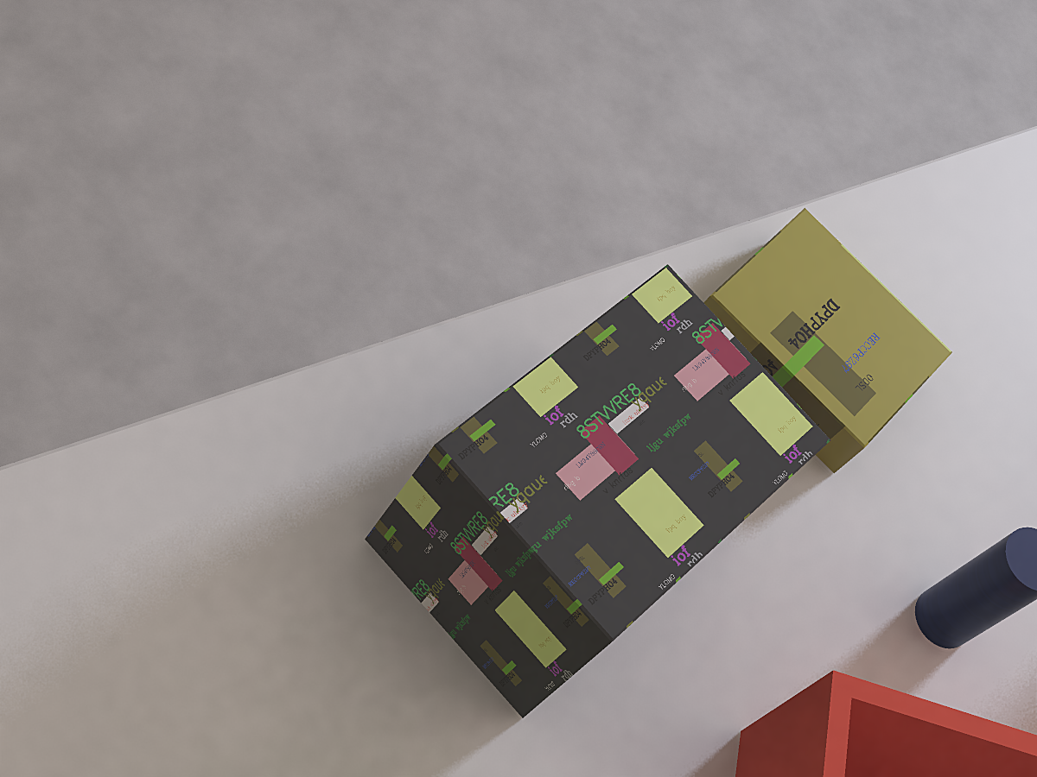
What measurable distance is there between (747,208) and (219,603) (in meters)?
1.24

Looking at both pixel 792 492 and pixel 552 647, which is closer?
pixel 552 647

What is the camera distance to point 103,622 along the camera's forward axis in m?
0.68

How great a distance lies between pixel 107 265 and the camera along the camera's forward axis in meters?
1.60

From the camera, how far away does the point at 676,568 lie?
0.66 m

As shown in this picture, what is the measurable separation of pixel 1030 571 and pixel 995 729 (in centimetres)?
7.4

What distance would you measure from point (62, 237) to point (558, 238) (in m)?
0.45

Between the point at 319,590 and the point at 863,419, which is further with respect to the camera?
the point at 863,419

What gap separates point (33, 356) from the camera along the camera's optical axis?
1.54 meters

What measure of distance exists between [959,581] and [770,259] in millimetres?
157

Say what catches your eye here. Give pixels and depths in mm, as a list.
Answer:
- box [828,334]: 809 mm

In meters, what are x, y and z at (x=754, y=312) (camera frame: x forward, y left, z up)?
(0.801, -0.099, 0.032)

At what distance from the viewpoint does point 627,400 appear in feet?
2.25

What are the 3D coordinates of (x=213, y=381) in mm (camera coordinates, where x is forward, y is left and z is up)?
(1583, 252, 6)

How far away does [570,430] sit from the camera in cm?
67.1

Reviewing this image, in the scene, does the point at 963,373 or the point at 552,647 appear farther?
the point at 963,373

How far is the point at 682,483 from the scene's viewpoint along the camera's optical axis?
2.221ft

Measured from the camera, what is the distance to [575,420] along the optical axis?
67.3 centimetres
